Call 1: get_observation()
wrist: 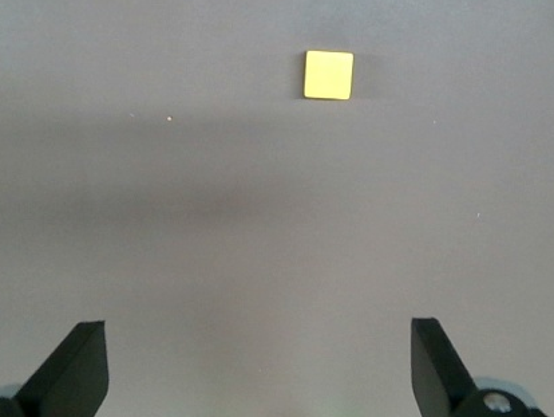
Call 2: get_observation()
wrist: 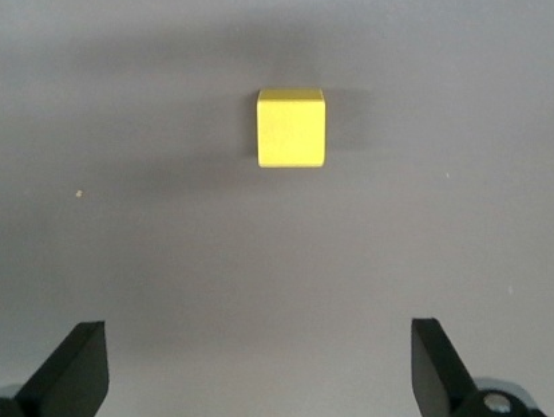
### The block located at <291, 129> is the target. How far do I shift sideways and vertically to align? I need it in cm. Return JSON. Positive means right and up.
{"right_cm": 1, "up_cm": 4}

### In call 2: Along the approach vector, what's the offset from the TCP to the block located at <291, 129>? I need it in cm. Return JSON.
{"value_cm": 22}

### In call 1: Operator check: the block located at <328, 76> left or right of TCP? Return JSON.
{"value": "right"}

